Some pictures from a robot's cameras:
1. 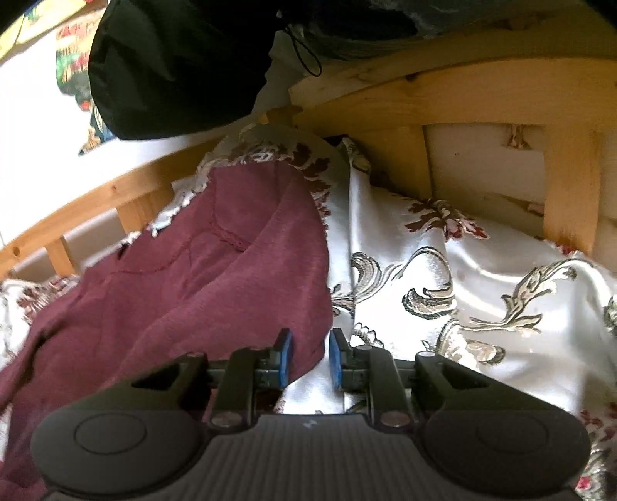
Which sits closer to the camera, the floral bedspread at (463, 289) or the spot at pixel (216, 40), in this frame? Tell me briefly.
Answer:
I'd say the floral bedspread at (463, 289).
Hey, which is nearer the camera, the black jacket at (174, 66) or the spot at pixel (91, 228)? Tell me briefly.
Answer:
The black jacket at (174, 66).
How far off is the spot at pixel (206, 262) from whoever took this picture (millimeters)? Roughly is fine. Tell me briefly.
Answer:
265 mm or so.
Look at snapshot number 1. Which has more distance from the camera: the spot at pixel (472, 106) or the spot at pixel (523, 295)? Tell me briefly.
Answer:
The more distant is the spot at pixel (472, 106).
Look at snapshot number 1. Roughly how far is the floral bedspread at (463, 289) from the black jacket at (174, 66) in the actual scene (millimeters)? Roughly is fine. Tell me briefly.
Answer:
About 320 mm apart.
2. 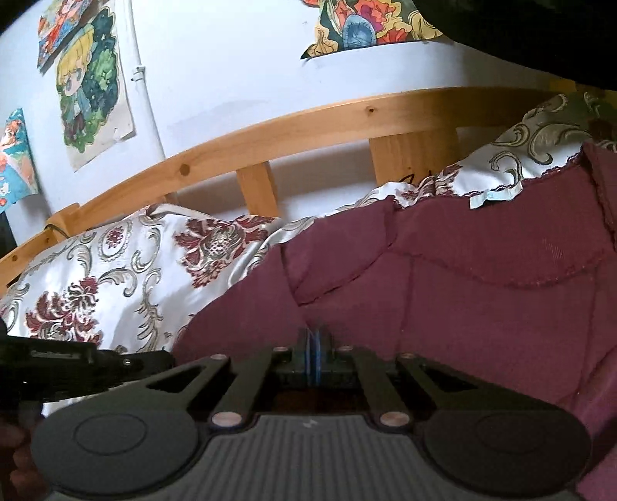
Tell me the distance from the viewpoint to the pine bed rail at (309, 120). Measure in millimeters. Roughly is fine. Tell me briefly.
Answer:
It's roughly 334 mm from the lens.
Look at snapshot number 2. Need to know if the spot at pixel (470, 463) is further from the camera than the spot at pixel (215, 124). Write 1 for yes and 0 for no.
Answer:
0
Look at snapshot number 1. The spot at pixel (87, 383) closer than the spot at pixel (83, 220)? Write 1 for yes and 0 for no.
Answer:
1
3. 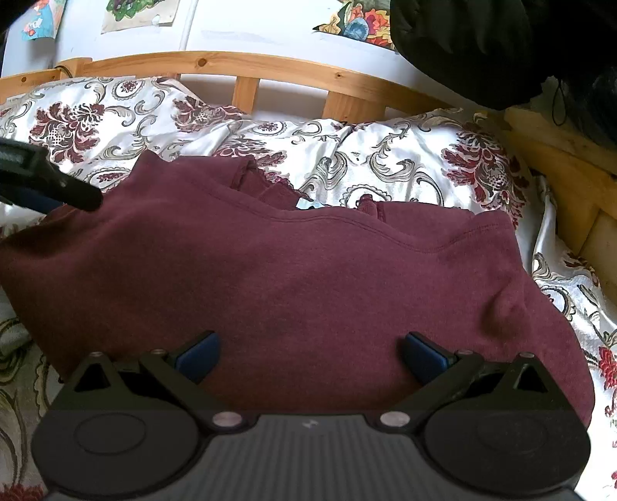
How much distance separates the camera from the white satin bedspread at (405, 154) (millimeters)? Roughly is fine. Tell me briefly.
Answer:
It's about 353 mm away.
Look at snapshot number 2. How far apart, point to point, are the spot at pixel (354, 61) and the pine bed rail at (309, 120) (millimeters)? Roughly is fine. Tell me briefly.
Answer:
Somewhere around 131 mm.
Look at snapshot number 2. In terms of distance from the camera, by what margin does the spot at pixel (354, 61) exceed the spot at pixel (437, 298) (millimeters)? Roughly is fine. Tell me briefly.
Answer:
167 mm, approximately.
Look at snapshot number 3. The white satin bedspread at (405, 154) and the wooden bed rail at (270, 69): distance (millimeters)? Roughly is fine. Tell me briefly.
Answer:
Looks like 336 mm.
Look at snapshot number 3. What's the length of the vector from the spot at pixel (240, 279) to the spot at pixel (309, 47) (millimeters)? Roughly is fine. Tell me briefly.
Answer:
roughly 578 mm
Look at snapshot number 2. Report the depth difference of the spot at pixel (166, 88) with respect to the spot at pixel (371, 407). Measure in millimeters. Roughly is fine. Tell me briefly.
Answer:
Looks like 332 mm.
